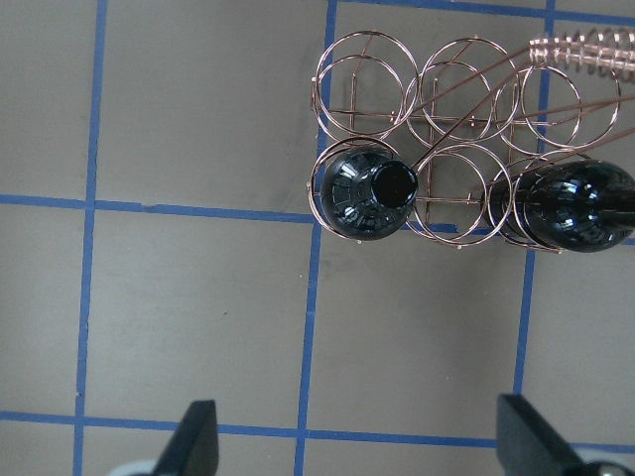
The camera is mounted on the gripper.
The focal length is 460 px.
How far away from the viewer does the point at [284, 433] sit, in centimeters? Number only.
50.6
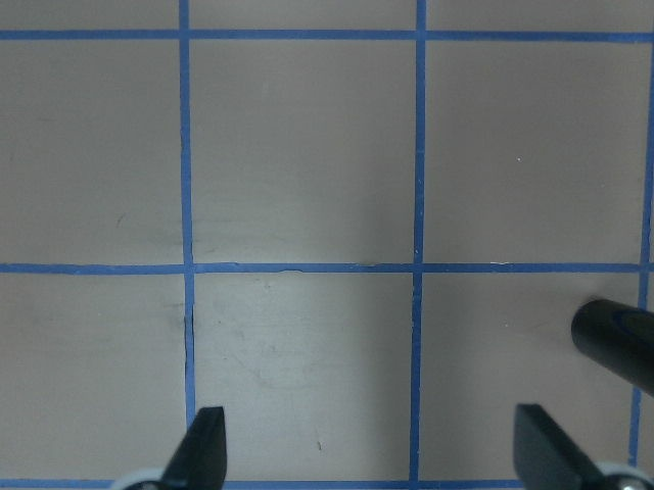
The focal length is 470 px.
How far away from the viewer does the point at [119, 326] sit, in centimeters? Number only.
49.9
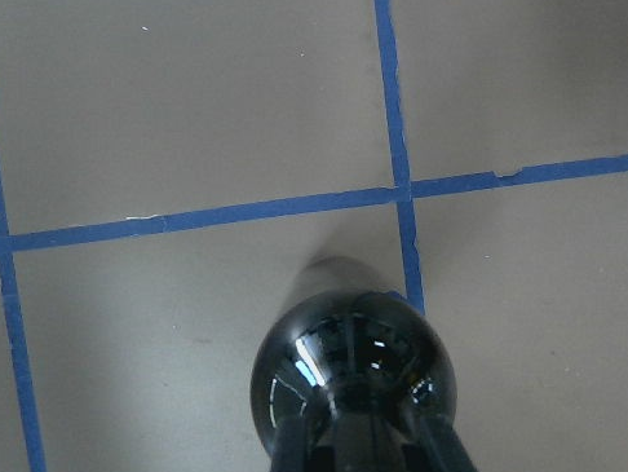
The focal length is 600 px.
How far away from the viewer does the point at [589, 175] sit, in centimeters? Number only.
34.7
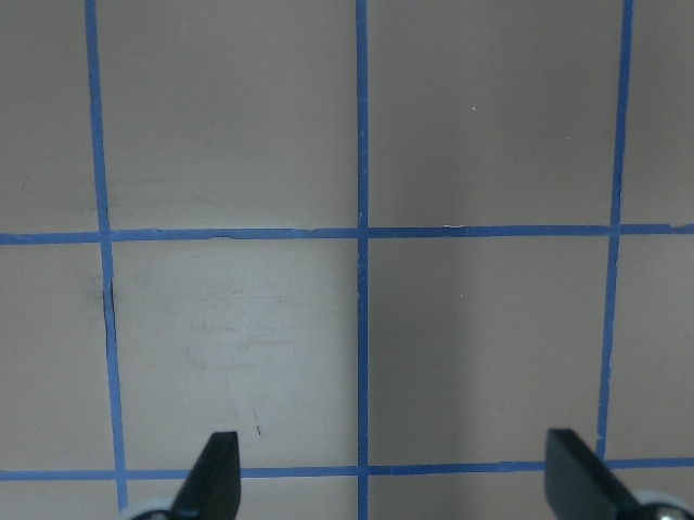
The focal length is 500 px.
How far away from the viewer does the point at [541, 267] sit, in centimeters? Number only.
48.0
